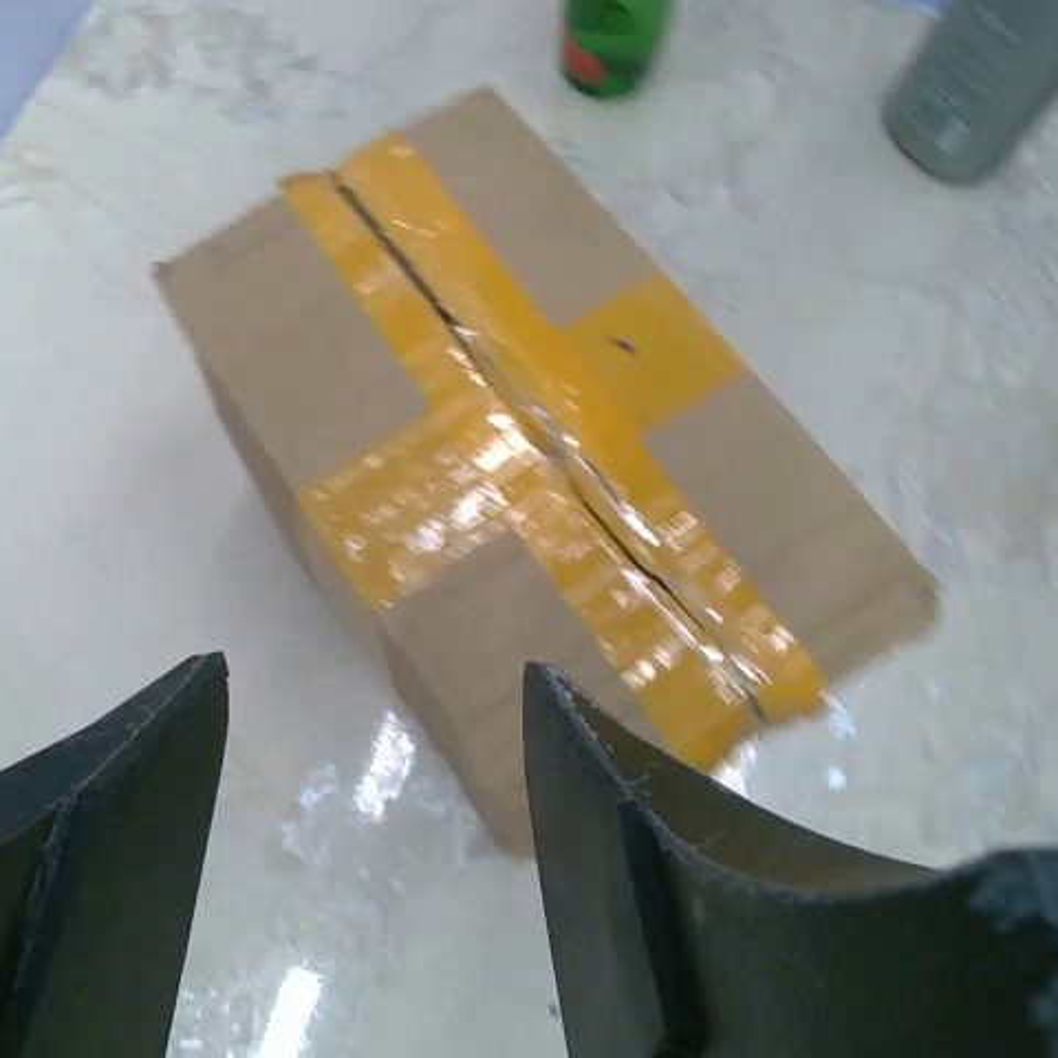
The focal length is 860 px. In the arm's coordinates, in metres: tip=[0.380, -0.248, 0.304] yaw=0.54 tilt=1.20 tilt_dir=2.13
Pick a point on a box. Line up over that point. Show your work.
Box: pixel (516, 457)
Going straight down, the gripper lands at: (431, 791)
Offset right in the picture ≈ 0.035 m
Offset up in the picture ≈ 0.093 m
Picture right, in the arm's axes = (cos(yaw), sin(yaw)) = (cos(0.54), sin(0.54)) = (0.858, 0.514)
Picture up, in the arm's axes = (-sin(yaw), cos(yaw)) = (-0.514, 0.858)
Move = offset right × picture right + offset up × picture up = 0.035 × (0.858, 0.514) + 0.093 × (-0.514, 0.858) = (-0.018, 0.098) m
Goal = tip + move = (0.380, -0.248) + (-0.018, 0.098) = (0.362, -0.150) m
Distance to move = √((-0.018)² + 0.098²) = 0.100 m
Already lined up (within 0.02 m)? 0.100 ≥ 0.02, so no
